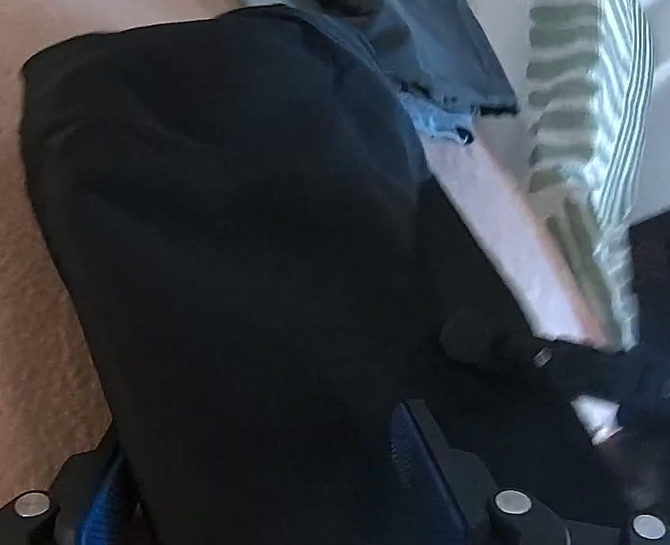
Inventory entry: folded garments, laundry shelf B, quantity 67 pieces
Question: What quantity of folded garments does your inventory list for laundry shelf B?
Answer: 67 pieces

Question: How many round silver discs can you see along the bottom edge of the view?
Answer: Three

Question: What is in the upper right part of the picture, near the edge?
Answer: Green and white striped fabric

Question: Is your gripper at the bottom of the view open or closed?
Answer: Open

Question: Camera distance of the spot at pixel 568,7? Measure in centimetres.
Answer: 58.1 cm

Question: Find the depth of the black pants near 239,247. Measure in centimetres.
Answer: 13.5 cm

